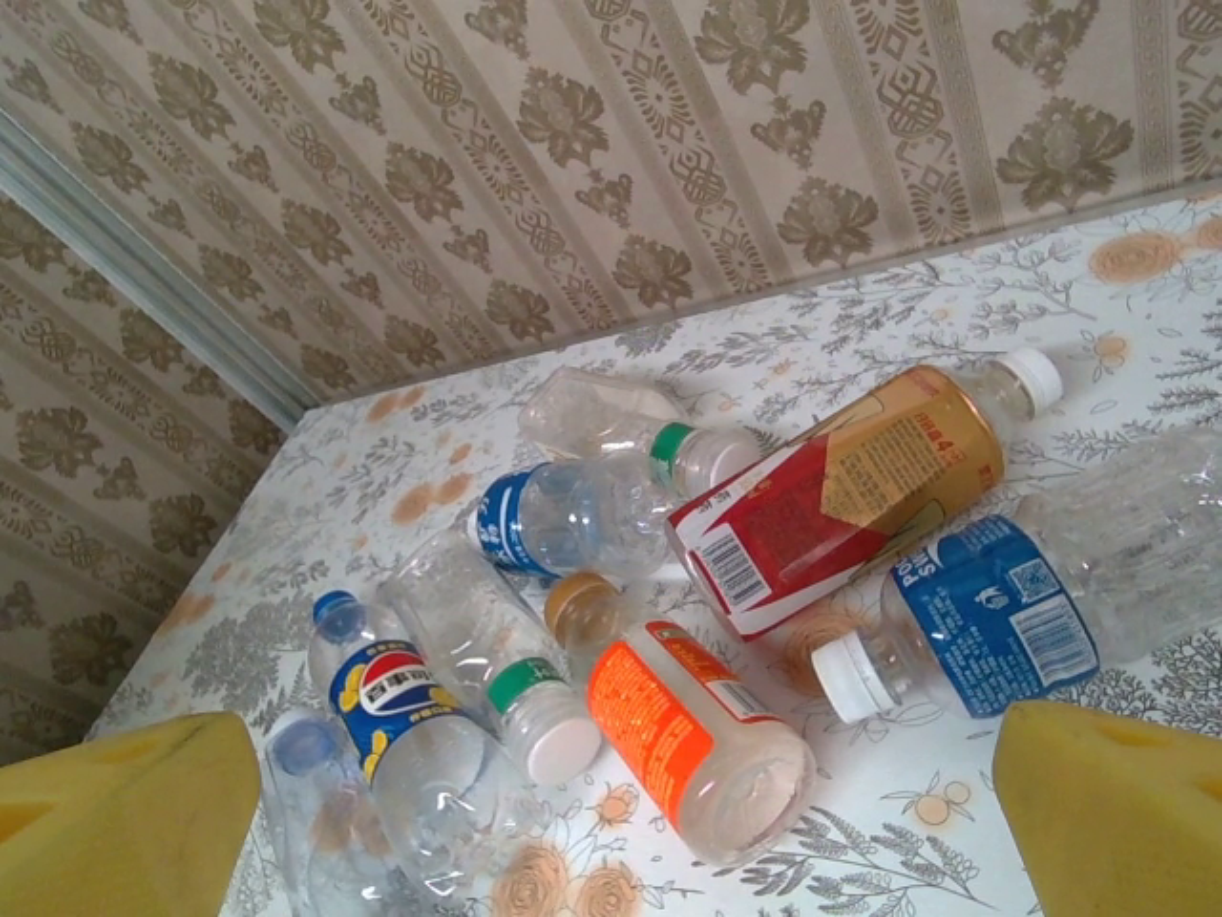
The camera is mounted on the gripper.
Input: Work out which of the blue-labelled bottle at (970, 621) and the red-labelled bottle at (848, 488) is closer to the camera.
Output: The blue-labelled bottle.
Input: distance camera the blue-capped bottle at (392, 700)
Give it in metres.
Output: Approx. 0.37 m.
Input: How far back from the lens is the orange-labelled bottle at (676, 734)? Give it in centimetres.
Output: Approx. 27 cm.
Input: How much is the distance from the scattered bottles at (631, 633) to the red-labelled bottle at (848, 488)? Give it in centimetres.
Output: Approx. 11 cm.
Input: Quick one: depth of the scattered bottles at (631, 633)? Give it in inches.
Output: Approx. 13 in.
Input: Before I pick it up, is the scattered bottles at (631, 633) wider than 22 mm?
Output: Yes.
